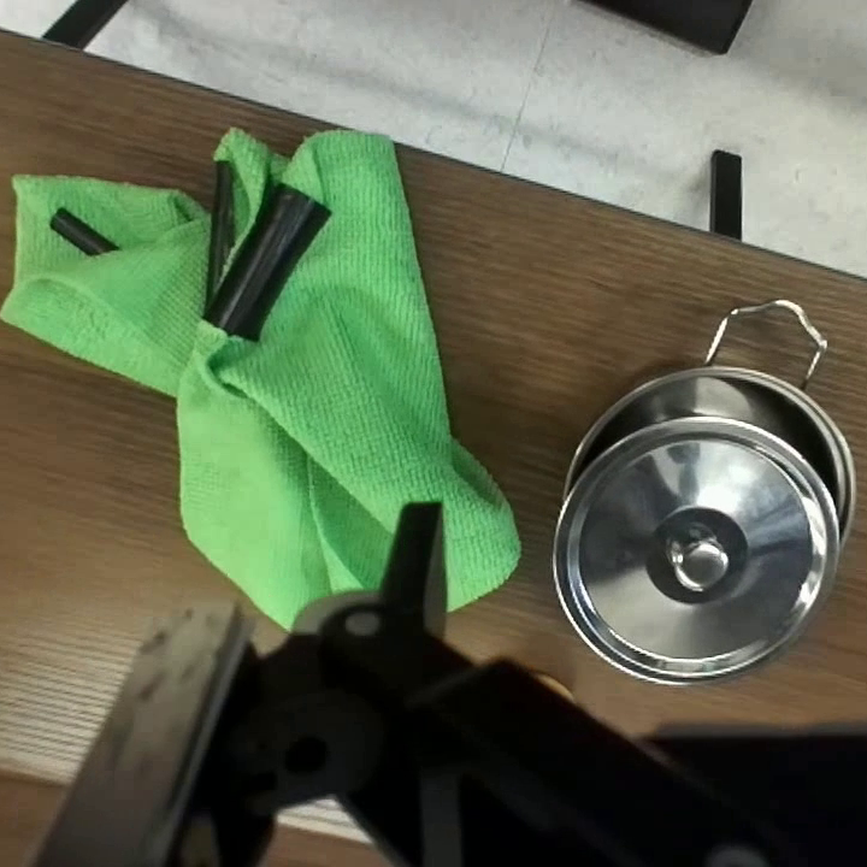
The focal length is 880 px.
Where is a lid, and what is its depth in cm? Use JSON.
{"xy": [696, 540], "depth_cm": 30.3}
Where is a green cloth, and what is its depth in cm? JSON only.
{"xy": [311, 407], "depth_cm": 27.7}
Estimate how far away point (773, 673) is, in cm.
35.5
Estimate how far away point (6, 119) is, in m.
0.296
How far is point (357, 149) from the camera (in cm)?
29.0
